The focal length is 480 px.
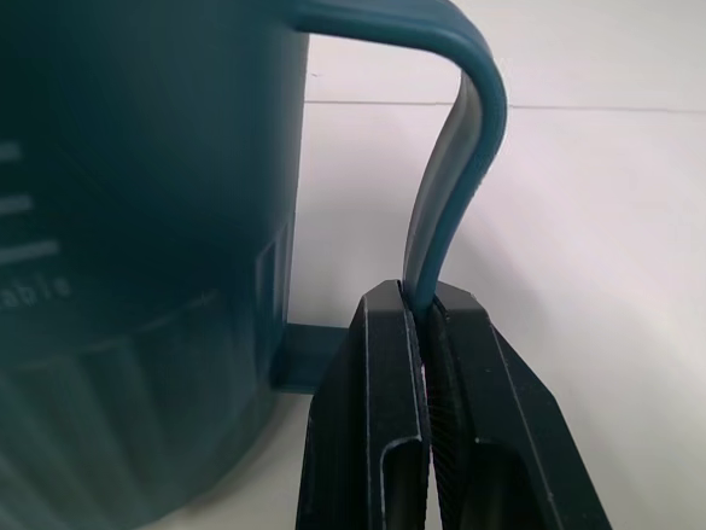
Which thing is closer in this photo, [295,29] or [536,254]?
[295,29]

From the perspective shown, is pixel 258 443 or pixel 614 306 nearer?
pixel 258 443

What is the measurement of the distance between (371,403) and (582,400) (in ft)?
0.293

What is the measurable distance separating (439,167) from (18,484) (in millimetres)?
80

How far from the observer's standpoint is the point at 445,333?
0.229 ft

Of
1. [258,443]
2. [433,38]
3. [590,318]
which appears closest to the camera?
[433,38]

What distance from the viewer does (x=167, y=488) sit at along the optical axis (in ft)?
0.281

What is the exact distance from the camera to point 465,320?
0.072m

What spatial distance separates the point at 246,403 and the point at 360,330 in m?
0.032

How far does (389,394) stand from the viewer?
0.061 m

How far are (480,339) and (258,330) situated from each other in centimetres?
3.6

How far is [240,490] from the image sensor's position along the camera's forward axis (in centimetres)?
9.8

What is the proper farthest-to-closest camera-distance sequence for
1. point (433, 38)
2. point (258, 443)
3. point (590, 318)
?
point (590, 318), point (258, 443), point (433, 38)

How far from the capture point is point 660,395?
0.419 feet

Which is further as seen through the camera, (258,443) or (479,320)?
(258,443)

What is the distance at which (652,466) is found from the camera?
0.370 ft

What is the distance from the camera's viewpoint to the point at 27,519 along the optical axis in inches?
3.09

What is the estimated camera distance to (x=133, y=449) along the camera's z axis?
0.244ft

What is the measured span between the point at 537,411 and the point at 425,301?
0.024 meters

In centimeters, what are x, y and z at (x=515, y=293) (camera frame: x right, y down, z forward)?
(5.2, 0.9, 15.1)

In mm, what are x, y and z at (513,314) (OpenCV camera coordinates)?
(49, 15, 145)

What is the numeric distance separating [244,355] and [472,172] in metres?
0.046

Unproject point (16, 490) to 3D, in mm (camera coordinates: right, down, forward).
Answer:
(-52, 35, 72)
